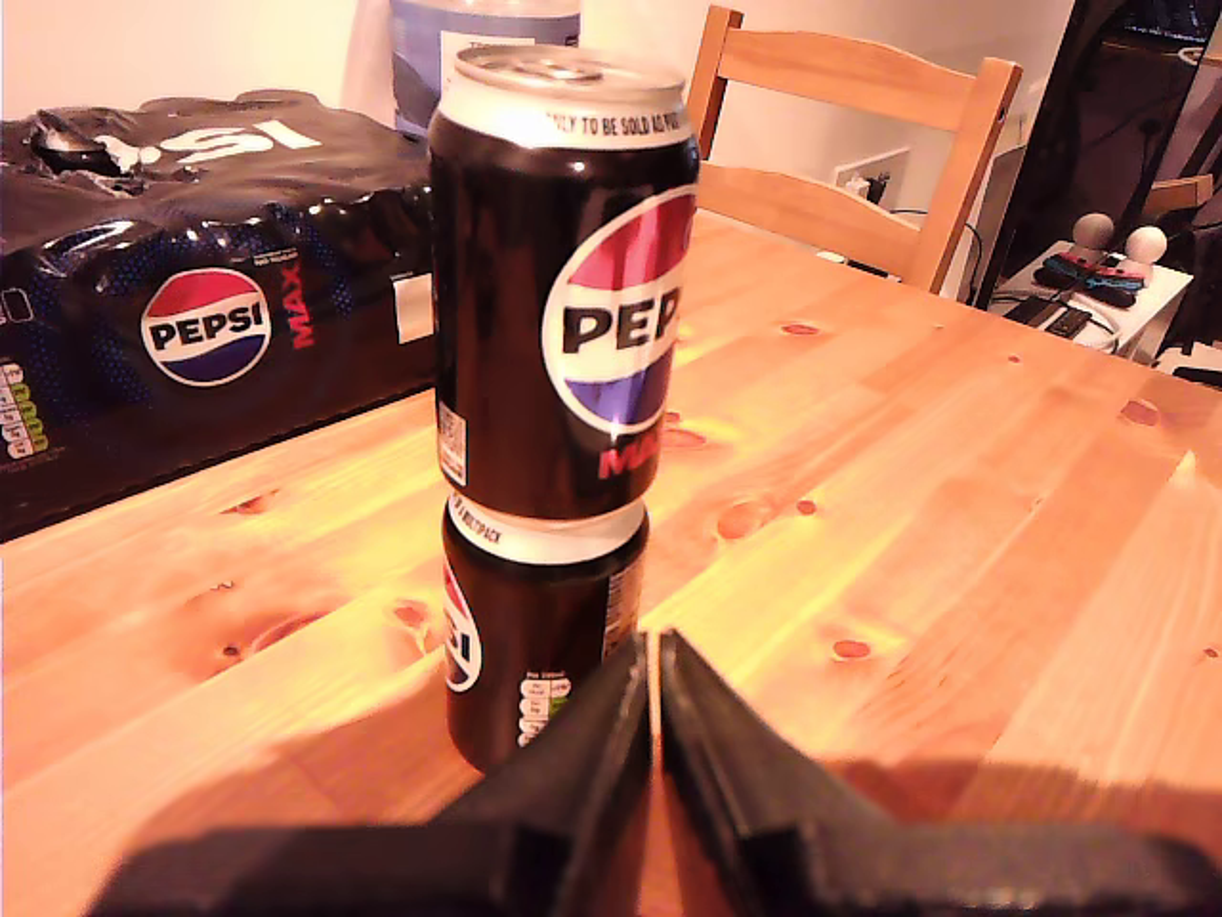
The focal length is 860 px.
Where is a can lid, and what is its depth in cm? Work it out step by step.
Location: (548, 543)
Edges: (458, 527), (633, 534)
Size in the image = √((633 - 458)² + (534 - 527)²) = 175 px
Actual size ≈ 5.1 cm
Depth = focal length · actual size / size in the image = 860 · 5.1 / 175 = 25.1 cm
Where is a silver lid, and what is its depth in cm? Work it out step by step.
Location: (558, 71)
Edges: (457, 61), (681, 84)
Size in the image = √((681 - 457)² + (84 - 61)²) = 225 px
Actual size ≈ 4.9 cm
Depth = focal length · actual size / size in the image = 860 · 4.9 / 225 = 18.7 cm
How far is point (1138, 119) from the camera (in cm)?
255.0
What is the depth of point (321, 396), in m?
0.470
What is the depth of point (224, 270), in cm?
40.8
